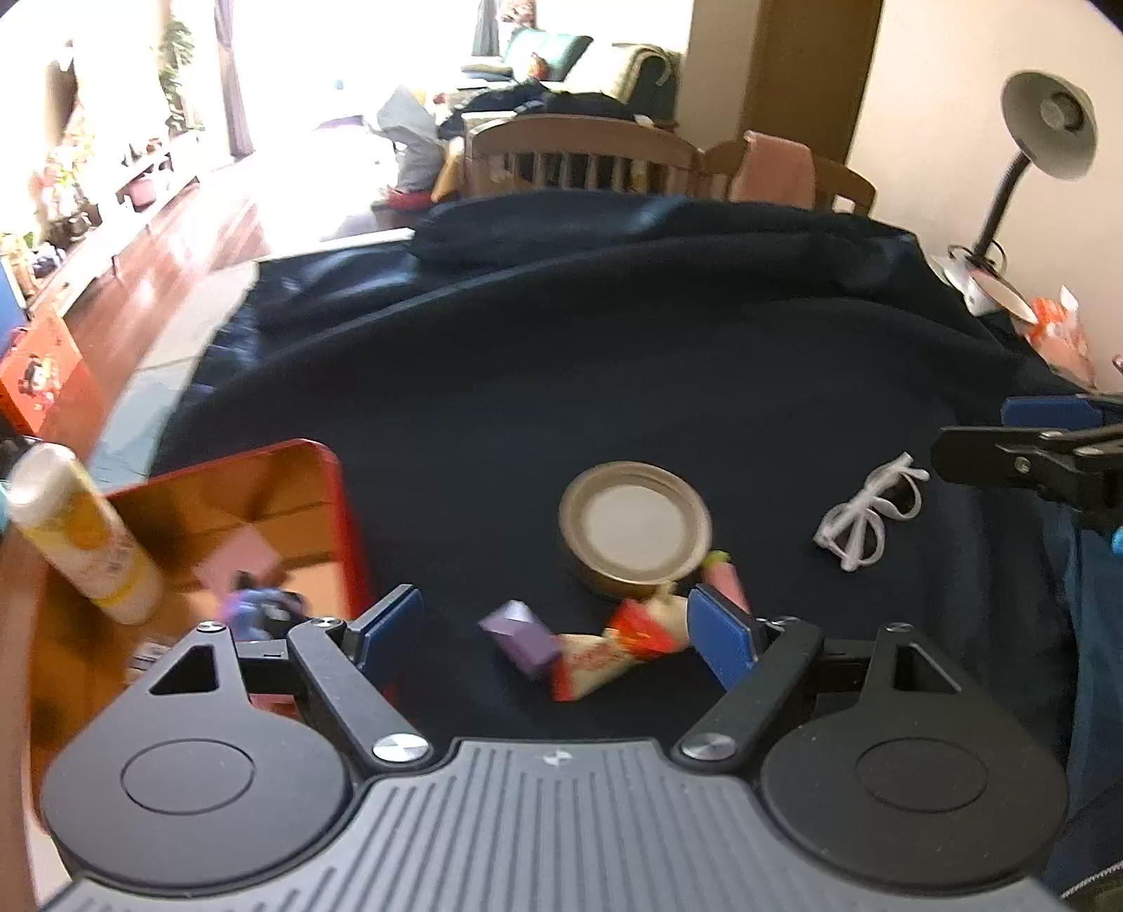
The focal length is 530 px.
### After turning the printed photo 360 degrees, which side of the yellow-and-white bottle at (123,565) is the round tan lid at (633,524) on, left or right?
Right

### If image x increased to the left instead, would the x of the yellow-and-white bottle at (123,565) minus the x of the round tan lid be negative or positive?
Positive

